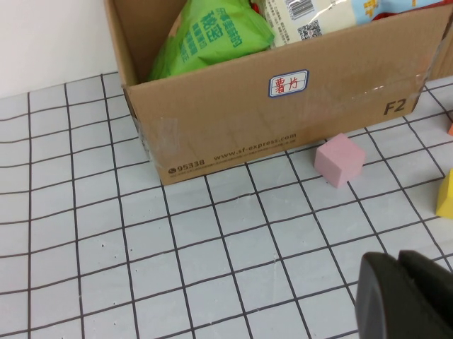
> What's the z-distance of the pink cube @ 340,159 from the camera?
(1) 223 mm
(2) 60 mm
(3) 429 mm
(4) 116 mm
(3) 429 mm
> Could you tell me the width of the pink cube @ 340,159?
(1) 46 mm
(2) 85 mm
(1) 46 mm
